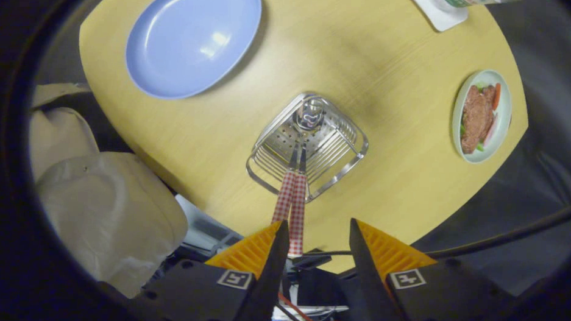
At which pixel can you see a blue plate, and how far away, in cm? -> (193, 35), 20.1 centimeters
How far off is the spot at (184, 180) from whoever took this picture, in cm? -> 32.0 centimeters
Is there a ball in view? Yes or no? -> No
What's the depth of the spot at (241, 67) in this frame, in cm? -> 23.2 centimeters
Give a pixel on the desk, and its distance along the optical axis in cm. -> (328, 41), 21.0 centimeters
